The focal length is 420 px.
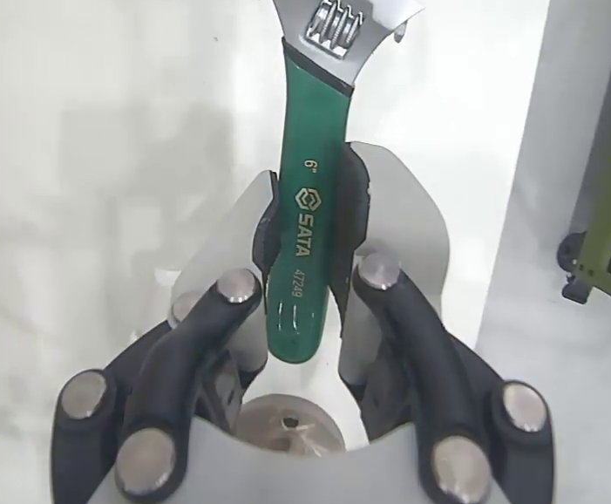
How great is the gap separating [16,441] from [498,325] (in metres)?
0.79

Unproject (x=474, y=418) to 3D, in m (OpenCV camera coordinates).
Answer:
(0.026, 0.026, 0.068)

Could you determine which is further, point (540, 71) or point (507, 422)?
point (540, 71)

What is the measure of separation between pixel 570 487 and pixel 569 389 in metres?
0.22

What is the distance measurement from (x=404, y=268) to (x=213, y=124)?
0.10 metres

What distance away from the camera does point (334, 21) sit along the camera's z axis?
0.10m

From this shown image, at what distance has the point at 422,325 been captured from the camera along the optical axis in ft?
0.26

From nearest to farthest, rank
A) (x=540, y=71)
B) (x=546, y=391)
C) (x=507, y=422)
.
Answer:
(x=507, y=422)
(x=540, y=71)
(x=546, y=391)

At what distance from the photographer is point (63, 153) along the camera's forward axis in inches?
6.69

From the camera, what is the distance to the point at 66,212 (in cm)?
17.7

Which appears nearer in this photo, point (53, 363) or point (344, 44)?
point (344, 44)

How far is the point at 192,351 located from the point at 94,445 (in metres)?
0.02

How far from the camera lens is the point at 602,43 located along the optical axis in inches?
25.98

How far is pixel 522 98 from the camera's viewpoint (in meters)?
0.15

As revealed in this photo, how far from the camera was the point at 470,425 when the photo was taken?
6.6cm

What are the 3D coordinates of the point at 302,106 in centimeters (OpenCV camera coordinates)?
(-0.2, -3.9, 10.8)

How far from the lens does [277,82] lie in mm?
153
